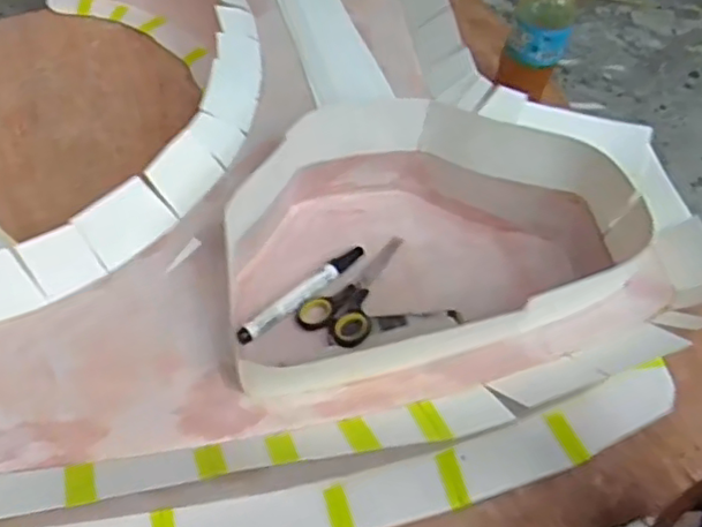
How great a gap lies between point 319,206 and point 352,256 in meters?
0.074

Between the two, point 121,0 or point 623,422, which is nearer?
point 623,422

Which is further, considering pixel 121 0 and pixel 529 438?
pixel 121 0

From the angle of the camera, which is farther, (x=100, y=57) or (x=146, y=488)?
(x=100, y=57)

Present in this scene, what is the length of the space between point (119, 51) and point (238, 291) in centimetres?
44.4

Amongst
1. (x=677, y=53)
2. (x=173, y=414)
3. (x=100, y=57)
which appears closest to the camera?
(x=173, y=414)

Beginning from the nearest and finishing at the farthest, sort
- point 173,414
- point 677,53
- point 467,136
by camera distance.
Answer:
point 173,414 < point 467,136 < point 677,53

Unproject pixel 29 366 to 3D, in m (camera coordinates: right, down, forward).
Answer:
(-0.230, 0.074, 0.483)

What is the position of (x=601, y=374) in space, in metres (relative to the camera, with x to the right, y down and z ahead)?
(0.168, 0.074, 0.511)

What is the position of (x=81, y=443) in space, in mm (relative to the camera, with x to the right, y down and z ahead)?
(-176, 117, 448)

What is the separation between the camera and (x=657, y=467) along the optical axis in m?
0.633

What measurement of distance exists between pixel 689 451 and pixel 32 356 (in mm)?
545

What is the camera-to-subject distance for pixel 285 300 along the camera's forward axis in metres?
0.612

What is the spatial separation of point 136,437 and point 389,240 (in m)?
0.313

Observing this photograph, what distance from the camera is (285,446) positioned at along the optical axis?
1.486 ft

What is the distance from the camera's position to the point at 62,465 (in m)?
0.437

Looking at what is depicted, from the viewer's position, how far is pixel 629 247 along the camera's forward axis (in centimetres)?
58.9

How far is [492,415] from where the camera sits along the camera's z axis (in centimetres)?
48.9

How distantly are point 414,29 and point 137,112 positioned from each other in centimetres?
34.2

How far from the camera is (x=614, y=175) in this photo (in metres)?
0.596

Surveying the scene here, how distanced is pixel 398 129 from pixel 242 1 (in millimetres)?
251

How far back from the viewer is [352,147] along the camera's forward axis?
0.616 metres

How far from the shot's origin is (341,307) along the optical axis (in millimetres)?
617
